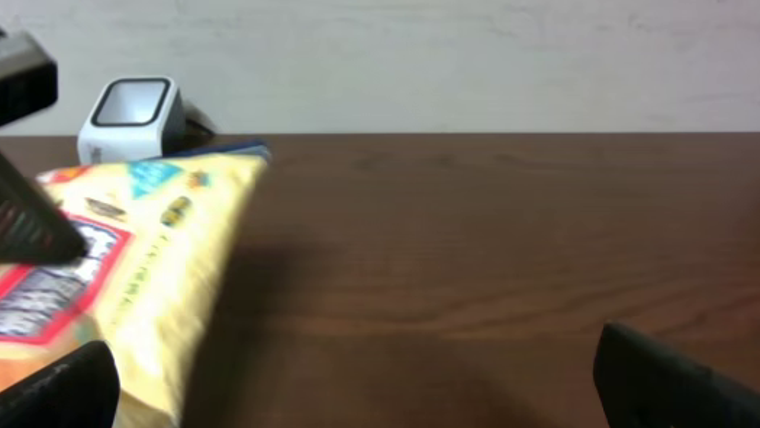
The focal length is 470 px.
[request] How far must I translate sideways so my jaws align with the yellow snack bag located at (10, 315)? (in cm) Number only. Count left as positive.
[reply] 12.7
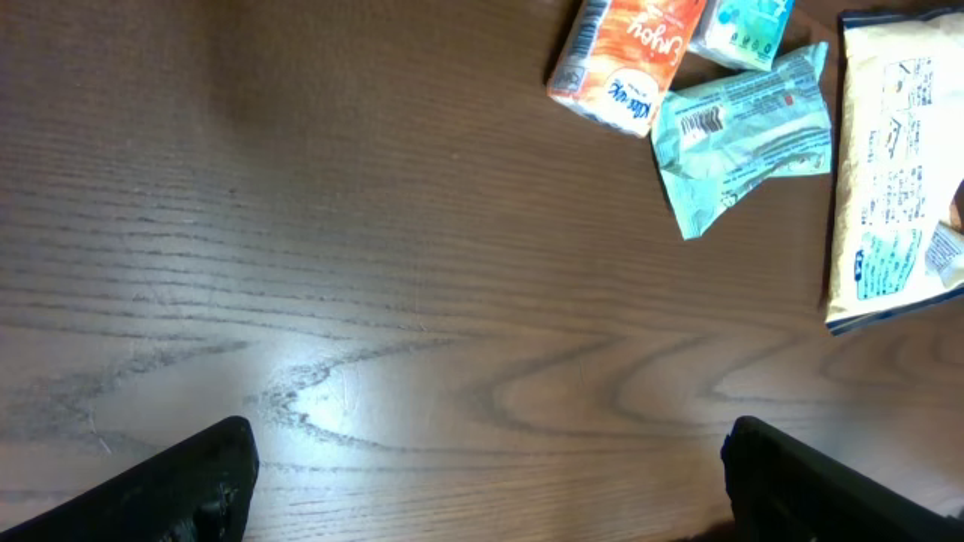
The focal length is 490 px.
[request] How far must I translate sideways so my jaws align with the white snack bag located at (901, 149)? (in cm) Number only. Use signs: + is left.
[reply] -29.6
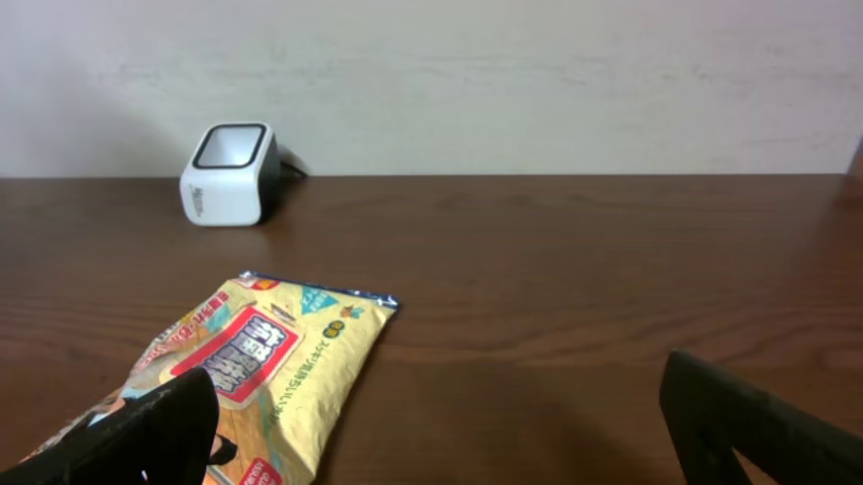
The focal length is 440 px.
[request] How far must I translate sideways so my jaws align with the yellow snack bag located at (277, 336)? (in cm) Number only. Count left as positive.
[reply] 10.1
